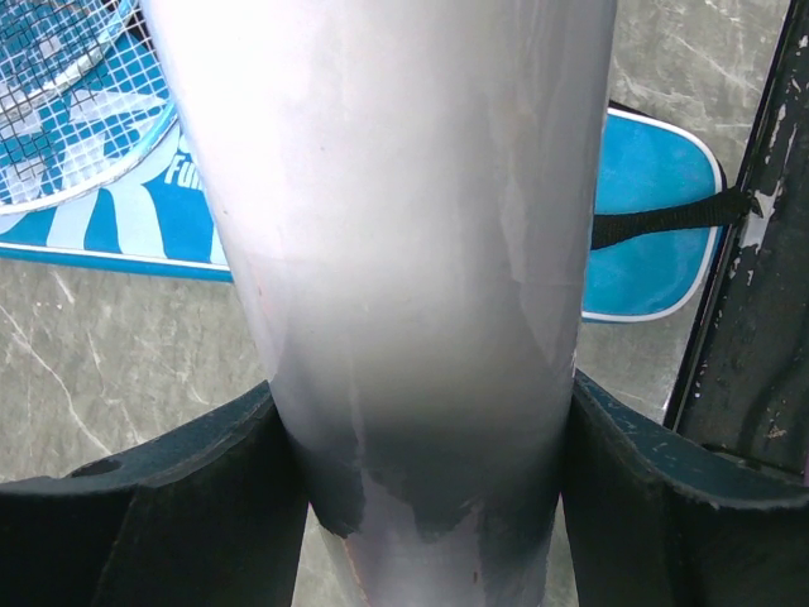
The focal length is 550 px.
<question>Is the white cylindrical tube positioned less than 0.054 meters from the arm's fingertips? Write 1 for yes and 0 for no.</question>
<answer>0</answer>
